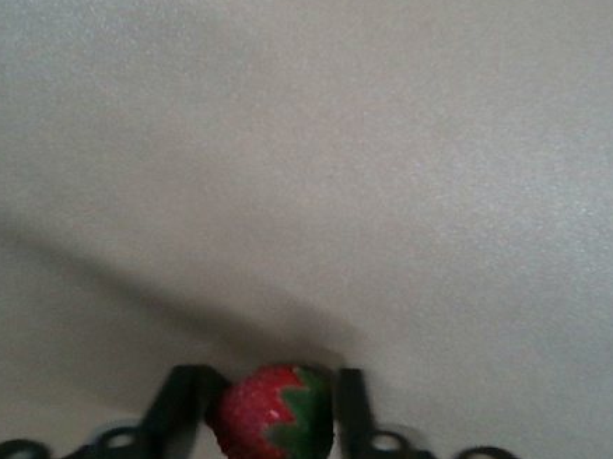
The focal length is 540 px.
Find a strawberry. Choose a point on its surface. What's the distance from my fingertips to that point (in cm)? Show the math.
Where the fingertips would meet: at (267, 418), depth ≈ 16.4 cm
Strawberry: at (270, 423), depth ≈ 13.3 cm
Ahead = object depth - fingertip depth = 13.3 - 16.4 = -3.1 cm
Right of the fingertips ≈ 0.3 cm
Down from the fingertips ≈ -1.0 cm
Distance = √(ahead² + right² + down²) = √((-3.1)² + 0.3² + (-1.0)²) = 3.3 cm
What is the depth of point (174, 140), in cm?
14.5
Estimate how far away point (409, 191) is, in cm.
14.9
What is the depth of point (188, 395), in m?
0.15
